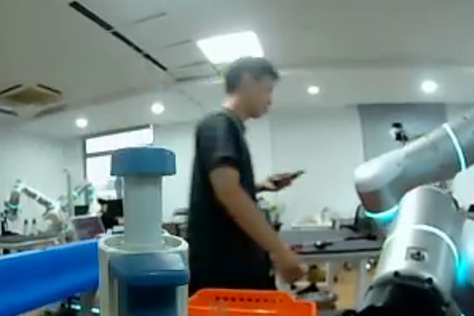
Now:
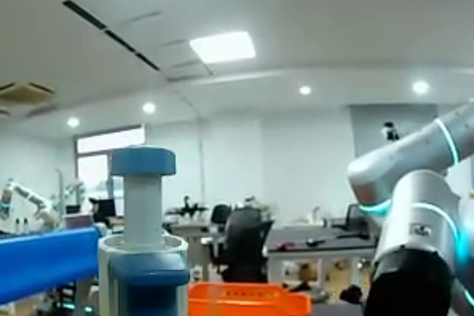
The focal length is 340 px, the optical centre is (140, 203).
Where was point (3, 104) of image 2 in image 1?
[11, 105]
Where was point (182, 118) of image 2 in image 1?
[191, 119]
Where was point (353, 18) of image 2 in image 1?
[360, 17]
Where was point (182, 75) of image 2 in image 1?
[190, 76]
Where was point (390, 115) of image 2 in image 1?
[399, 114]
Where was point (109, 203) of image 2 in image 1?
[117, 203]
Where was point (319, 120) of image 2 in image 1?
[328, 120]
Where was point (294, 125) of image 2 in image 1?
[302, 124]
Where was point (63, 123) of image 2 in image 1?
[71, 124]
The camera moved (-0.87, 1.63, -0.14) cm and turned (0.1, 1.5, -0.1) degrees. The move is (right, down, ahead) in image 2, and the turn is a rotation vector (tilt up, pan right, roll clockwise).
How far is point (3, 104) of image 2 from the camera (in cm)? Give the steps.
In image 1: (11, 105)
Lens distortion: too large to triangulate
Depth ≈ 461.6 cm
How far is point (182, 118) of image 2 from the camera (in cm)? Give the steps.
In image 1: (191, 119)
Lens distortion: small
Corrected for the turn = (191, 119) rotated by (-0.1, -1.5, 0.1) degrees = (182, 120)
Disparity in y = 120 - 118 = 2 px, too small to triangulate
Depth ≈ 575.3 cm
